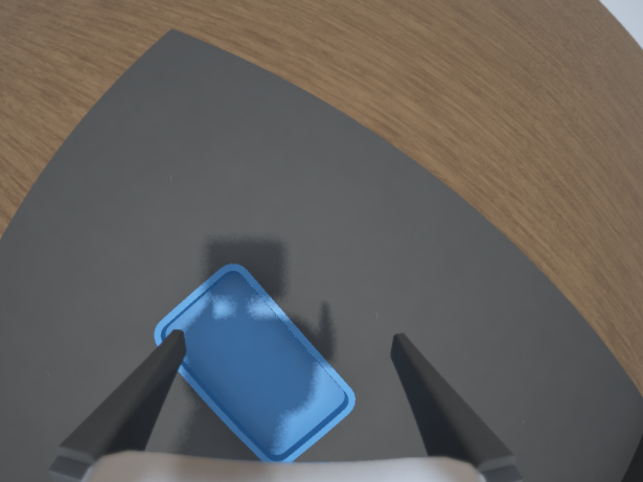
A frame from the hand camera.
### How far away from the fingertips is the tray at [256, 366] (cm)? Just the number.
23.1

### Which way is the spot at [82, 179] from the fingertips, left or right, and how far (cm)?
left by 26.5

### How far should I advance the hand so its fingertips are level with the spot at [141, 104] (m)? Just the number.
0.314

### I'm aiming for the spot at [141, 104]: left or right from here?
left

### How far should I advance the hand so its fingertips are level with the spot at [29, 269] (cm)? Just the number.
20.7

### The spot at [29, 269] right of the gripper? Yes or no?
no

